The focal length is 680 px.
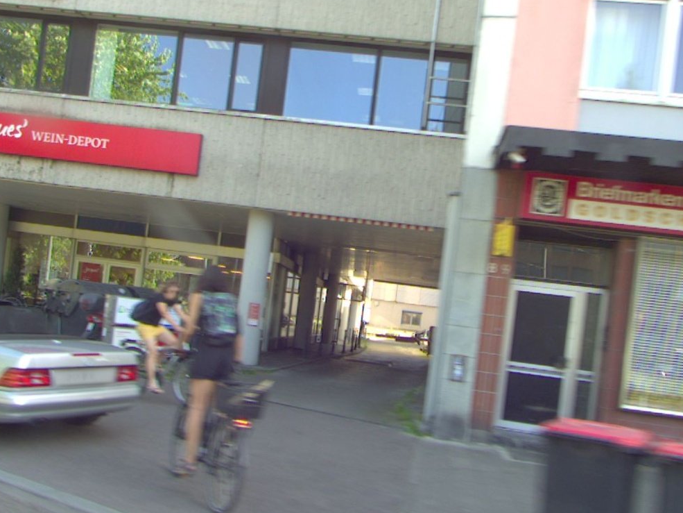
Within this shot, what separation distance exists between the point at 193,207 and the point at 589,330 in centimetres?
1020

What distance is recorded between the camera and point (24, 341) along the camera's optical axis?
678 cm

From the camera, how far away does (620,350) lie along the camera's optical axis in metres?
9.03

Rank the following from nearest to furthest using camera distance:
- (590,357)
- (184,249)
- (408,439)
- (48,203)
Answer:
(408,439) < (590,357) < (48,203) < (184,249)

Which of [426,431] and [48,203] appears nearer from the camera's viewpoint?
[426,431]

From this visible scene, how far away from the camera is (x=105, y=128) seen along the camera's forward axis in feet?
52.0

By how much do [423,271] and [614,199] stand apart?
56.5ft

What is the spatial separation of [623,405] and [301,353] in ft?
50.5

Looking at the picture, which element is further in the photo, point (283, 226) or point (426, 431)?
point (283, 226)

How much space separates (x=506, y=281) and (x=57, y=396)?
5764 millimetres

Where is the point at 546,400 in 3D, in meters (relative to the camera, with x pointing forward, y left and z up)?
(9.71, -2.95, -1.98)

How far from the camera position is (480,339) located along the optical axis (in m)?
9.20

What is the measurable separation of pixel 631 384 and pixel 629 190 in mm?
2537

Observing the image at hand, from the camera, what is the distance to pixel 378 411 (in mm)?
11199

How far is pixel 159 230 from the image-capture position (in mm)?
21949

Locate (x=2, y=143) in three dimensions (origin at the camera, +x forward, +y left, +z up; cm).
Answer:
(1596, 779, 247)

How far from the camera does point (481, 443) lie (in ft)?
29.7

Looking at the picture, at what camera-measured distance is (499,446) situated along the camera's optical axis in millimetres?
9020

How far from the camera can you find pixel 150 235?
2199cm

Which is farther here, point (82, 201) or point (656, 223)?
point (82, 201)

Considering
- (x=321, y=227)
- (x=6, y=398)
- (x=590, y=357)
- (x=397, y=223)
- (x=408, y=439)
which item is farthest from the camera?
(x=321, y=227)

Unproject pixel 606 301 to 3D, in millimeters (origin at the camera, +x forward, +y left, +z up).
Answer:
(9691, -3752, -627)

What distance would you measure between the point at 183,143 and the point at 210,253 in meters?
6.42
